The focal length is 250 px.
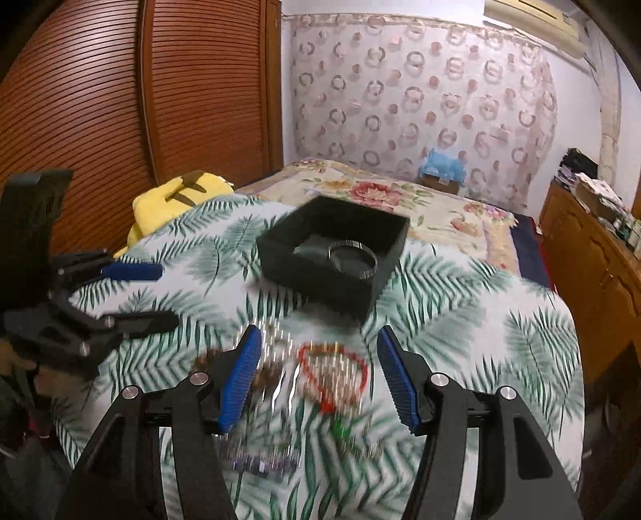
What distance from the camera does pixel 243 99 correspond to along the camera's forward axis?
38.82 inches

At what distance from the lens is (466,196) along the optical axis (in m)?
1.735

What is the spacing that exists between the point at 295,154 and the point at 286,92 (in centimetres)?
65.1

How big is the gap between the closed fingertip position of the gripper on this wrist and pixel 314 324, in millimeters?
103

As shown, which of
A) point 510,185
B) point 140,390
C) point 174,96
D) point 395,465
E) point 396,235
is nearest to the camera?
point 140,390

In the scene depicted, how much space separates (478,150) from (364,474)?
213.1cm

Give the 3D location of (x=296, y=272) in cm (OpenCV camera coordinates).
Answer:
(-2.2, 0.3, 23.8)

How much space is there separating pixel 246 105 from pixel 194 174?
0.632 meters

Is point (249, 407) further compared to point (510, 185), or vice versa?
point (510, 185)

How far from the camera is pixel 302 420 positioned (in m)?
0.160

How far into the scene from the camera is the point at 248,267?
0.296 metres

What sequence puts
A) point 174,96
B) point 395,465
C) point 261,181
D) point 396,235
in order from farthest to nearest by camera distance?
point 261,181
point 174,96
point 396,235
point 395,465

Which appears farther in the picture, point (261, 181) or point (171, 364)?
point (261, 181)

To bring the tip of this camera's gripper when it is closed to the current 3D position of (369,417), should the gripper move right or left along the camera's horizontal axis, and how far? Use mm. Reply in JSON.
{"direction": "right", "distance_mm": 37}

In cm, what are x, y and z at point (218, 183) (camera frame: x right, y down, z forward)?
(-33.1, -28.6, 72.7)

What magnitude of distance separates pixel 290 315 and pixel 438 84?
2061 mm

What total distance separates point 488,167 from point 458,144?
0.306 metres

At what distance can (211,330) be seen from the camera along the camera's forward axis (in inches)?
8.75

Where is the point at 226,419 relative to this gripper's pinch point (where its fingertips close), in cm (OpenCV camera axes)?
(-3.1, 1.2, -6.4)

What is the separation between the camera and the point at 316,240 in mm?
333

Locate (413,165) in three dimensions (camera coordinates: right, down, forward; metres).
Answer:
(0.792, -0.877, 1.837)

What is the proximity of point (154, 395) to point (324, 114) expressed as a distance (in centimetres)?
231.4

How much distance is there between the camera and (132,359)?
0.186 metres

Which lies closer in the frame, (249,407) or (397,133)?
(249,407)

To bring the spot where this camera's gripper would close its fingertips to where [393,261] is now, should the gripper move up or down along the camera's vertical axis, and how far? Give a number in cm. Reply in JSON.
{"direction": "up", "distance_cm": 4.5}

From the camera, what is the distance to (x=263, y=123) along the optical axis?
3.885 ft

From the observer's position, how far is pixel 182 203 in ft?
2.120
